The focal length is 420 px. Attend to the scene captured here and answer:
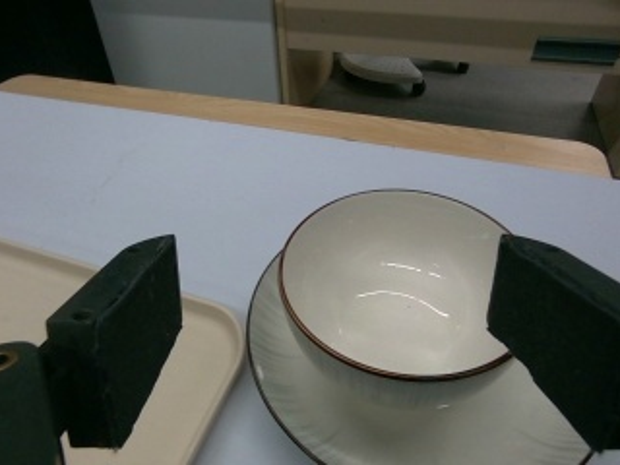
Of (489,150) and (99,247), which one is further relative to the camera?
(489,150)

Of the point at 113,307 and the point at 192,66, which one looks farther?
the point at 192,66

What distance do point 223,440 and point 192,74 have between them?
1.53 meters

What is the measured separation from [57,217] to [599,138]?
1683 mm

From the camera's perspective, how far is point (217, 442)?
20.3 centimetres

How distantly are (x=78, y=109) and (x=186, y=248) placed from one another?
1.006 feet

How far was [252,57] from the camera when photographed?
1.45m

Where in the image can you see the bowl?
(392, 291)

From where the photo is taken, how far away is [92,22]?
126.5 centimetres

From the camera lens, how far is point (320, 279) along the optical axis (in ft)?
0.72

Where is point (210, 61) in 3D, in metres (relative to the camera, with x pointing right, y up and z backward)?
(-0.354, 0.608, -1.477)

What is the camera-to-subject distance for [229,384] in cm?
21.5

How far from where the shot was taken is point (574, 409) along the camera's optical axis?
77mm

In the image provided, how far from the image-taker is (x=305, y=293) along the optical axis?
0.21 meters

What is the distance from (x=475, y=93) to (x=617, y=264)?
66.09 inches

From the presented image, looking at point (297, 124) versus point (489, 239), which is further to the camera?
point (297, 124)

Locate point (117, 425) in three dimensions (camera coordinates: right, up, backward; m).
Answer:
(-0.031, -0.031, -0.067)

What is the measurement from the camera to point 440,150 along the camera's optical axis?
426mm
